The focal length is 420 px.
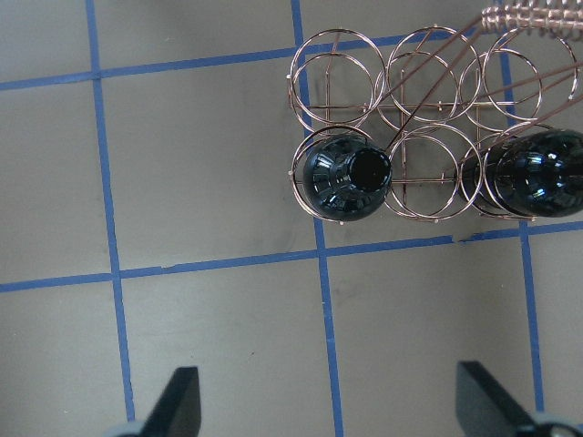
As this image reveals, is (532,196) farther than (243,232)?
No

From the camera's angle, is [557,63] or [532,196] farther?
[557,63]

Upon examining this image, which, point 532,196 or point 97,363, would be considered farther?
point 97,363

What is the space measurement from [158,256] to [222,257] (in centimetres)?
7.7

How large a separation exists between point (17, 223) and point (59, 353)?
163 mm

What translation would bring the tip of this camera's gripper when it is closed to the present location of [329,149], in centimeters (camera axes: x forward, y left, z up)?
(17.3, -1.5, 11.2)

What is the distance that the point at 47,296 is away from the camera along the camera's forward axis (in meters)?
0.500

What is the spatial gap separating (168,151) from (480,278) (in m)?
0.396

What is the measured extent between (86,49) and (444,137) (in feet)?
1.429

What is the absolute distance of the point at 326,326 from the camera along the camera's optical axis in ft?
1.626

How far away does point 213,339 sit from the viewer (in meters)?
0.498

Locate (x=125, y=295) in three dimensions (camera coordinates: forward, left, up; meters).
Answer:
(0.499, 0.204, -0.095)

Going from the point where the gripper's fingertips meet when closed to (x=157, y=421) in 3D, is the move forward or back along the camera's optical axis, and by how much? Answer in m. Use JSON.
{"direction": "back", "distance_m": 0.049}

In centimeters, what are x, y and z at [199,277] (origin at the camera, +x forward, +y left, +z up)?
(49.7, 11.6, -7.3)

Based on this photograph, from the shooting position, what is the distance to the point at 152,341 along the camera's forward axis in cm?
49.9

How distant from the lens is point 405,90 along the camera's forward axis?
492mm

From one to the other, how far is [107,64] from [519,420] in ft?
1.745

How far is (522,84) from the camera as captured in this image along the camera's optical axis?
48.8 centimetres

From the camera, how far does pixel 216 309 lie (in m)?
0.497

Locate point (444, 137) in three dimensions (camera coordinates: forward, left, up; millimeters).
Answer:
(492, -172, 92)

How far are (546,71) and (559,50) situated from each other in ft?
0.096

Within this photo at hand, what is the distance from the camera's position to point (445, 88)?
49.1 cm

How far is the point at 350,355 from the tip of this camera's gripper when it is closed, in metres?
0.355

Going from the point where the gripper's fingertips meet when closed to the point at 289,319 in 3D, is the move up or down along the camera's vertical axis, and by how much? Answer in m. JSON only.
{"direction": "down", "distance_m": 0.062}

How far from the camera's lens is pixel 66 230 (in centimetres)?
49.9
